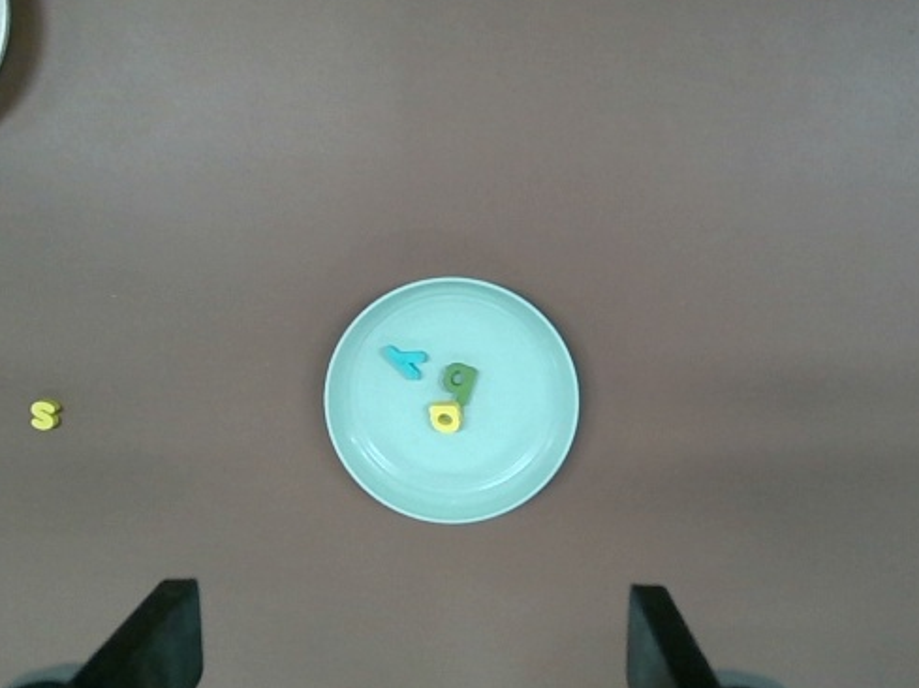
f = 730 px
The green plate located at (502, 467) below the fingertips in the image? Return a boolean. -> false
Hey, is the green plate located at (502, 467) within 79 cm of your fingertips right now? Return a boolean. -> true
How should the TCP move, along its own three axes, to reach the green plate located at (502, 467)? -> right by 4.2 cm, down by 9.6 cm, forward by 42.0 cm
